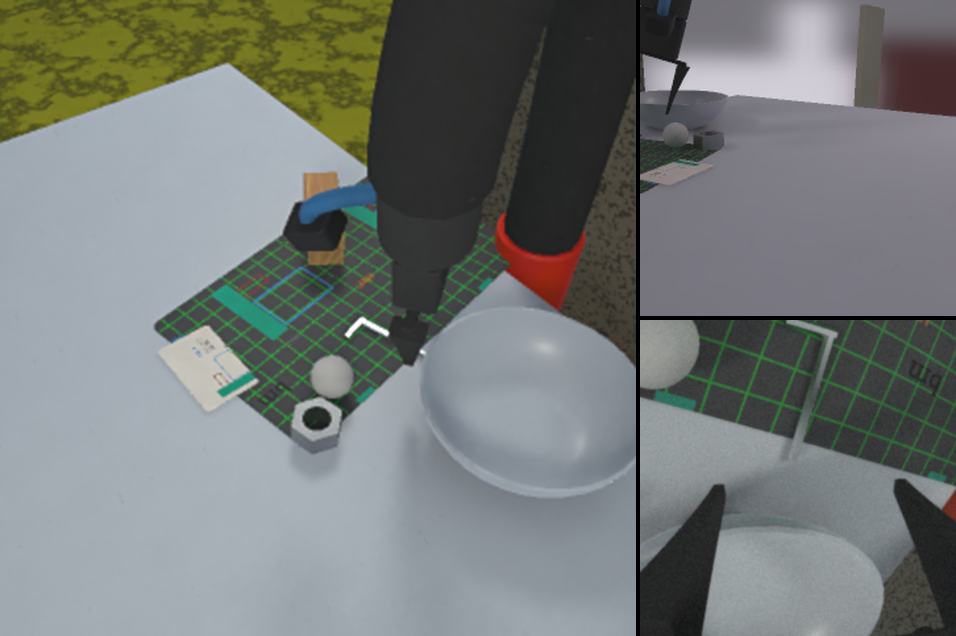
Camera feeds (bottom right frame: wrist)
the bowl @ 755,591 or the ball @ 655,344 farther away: the bowl
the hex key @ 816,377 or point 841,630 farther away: point 841,630
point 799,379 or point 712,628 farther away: point 712,628
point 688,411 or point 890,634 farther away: point 890,634
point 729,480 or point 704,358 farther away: point 729,480
